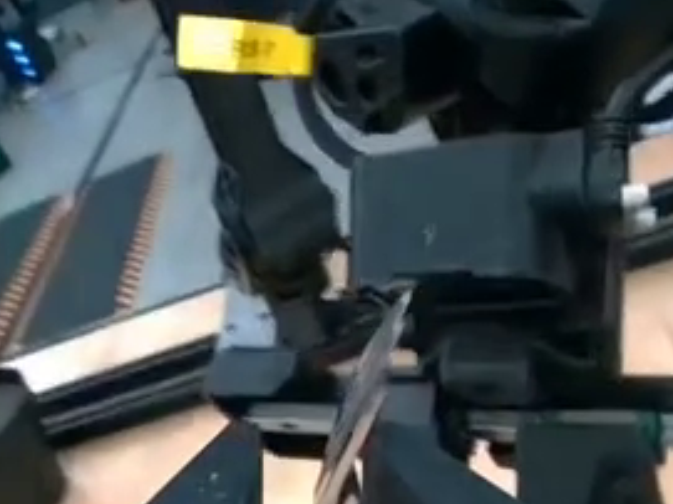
[request] please estimate depth for point <453, 219>
Tell me briefly.
[reply] I'd say 191mm.
[request] What's the 3D distance point <85, 214> to point <361, 224>? Tell me briefly.
[reply] 3715mm or so.
[request] i need the depth for point <85, 214>
Tell me briefly.
[reply] I'd say 3713mm.
[request] Can you tell if point <122, 132> is more than 3000mm away from the camera?
[reply] Yes
[request] I need to know which of point <160, 398> and point <500, 418> is farther from the camera. Tell me briefly.
[reply] Point <160, 398> is the farther one.
[request] How far from the camera would you say point <641, 88> is? Tell me briefly.
[reply] 221mm from the camera.
